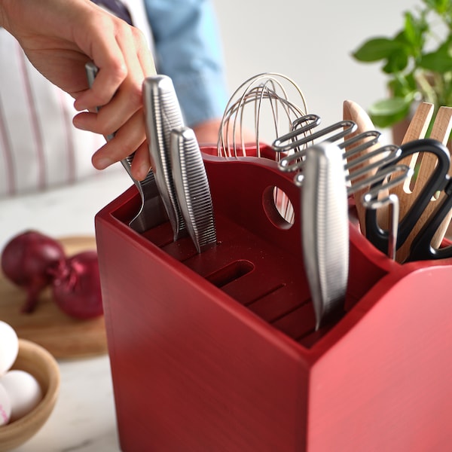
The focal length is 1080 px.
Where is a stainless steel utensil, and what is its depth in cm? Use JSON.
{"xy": [325, 229], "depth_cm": 66.3}
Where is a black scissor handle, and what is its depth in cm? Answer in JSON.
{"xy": [419, 199], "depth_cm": 73.6}
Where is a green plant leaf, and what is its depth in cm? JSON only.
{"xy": [377, 50], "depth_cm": 122.3}
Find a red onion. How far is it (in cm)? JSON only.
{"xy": [79, 286], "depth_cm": 104.9}
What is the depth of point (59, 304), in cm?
106.6
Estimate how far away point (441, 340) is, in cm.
73.9
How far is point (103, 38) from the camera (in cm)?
75.6
